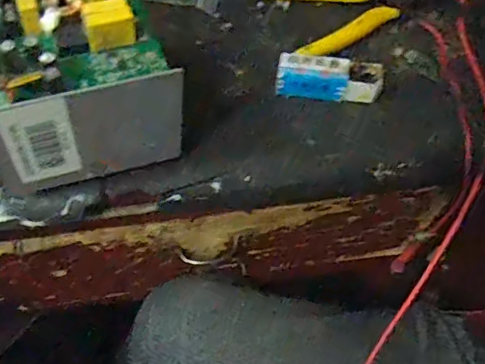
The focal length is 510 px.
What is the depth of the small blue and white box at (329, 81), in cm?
35.4
